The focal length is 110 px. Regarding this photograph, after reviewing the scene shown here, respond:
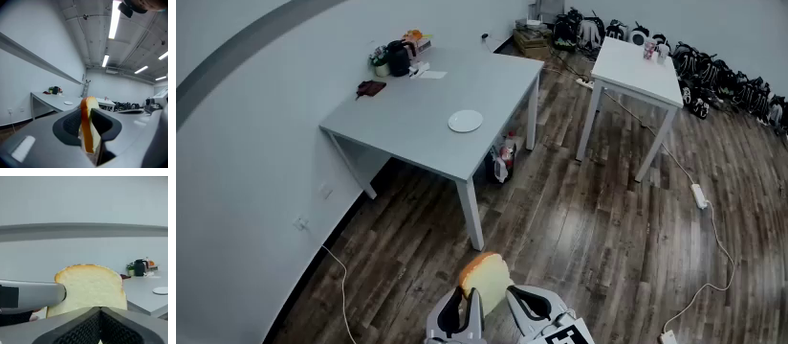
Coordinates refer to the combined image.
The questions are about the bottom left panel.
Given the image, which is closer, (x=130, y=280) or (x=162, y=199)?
(x=130, y=280)

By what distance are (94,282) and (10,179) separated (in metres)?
1.720

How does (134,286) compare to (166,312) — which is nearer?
(166,312)

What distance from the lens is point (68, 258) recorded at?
139.5 centimetres

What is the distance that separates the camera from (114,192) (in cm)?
139.6

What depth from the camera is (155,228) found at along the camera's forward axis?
66.86 inches

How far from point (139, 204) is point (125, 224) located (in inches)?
18.20

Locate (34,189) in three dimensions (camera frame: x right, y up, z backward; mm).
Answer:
(-624, 830, -1199)

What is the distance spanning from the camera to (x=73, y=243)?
1410 millimetres

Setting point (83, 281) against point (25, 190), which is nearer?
point (83, 281)

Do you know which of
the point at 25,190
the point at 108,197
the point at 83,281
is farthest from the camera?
the point at 108,197

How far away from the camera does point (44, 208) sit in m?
1.223

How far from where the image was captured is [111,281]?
0.518 feet

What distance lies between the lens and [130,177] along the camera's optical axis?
1.470 metres

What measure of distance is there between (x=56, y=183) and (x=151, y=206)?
4.968 feet

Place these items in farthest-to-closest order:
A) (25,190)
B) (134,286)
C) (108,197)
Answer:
1. (108,197)
2. (25,190)
3. (134,286)

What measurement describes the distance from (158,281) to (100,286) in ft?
3.533

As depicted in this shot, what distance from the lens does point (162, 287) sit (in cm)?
75.4

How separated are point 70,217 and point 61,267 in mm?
597

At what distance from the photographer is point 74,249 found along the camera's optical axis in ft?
4.628

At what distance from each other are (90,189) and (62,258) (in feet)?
3.212

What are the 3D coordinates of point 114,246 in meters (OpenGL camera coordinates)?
(0.419, 0.190, -1.519)

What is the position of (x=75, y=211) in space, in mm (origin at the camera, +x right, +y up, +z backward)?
(-114, 575, -1287)
